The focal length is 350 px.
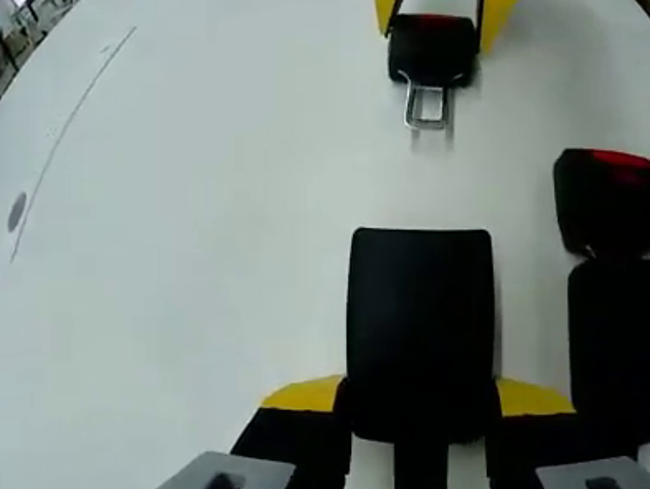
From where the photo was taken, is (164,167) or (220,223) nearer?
(220,223)

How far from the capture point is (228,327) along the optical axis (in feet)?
0.519

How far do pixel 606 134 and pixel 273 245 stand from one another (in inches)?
7.72

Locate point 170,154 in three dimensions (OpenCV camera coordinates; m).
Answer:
(-0.103, -0.054, 0.207)

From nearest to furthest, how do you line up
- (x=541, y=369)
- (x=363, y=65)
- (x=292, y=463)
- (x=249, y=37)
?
1. (x=292, y=463)
2. (x=541, y=369)
3. (x=363, y=65)
4. (x=249, y=37)

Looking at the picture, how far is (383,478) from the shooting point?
121 millimetres

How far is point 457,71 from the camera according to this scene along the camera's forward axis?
16.7 cm

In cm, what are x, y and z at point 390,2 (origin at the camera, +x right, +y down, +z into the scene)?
(3.1, -14.2, 16.9)

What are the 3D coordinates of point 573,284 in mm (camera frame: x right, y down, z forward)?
(89, 17, 104)

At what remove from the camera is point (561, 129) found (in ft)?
0.505

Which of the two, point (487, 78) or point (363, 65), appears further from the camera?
point (363, 65)

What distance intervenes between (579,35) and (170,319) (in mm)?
332

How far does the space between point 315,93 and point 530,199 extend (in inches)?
5.38

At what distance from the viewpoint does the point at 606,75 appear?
0.524 ft

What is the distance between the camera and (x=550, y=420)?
6.7 cm

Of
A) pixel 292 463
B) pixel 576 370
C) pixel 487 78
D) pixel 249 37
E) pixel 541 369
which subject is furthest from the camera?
pixel 249 37

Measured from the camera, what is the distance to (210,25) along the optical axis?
0.859 feet

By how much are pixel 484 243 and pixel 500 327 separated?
49 mm

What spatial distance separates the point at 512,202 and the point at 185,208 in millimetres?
173

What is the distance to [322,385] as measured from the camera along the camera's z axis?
0.105 m

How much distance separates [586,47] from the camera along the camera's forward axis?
0.172 metres

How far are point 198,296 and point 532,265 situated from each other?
0.159 m
